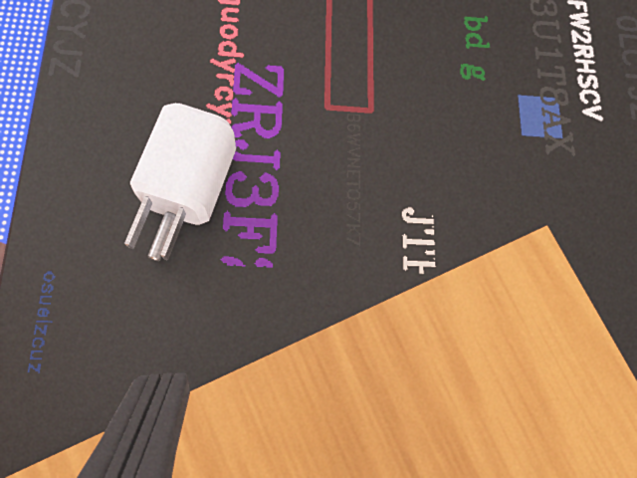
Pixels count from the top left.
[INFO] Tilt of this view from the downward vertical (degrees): 16
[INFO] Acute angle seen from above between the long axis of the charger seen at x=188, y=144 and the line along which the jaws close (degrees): 70
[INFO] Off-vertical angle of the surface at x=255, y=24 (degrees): 90
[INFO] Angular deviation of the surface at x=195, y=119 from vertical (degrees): 89
